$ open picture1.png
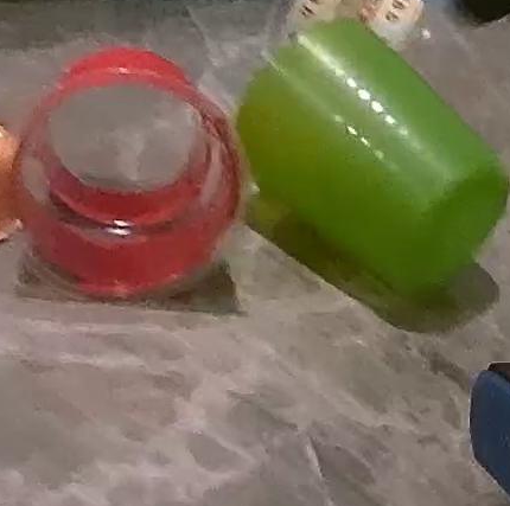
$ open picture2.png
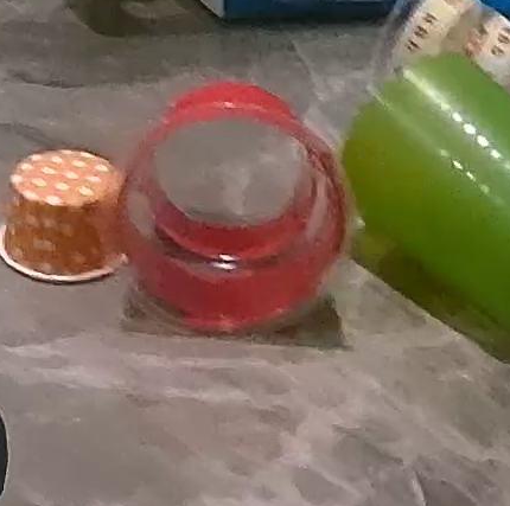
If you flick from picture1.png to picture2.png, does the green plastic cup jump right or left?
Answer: right
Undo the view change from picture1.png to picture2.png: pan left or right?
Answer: right
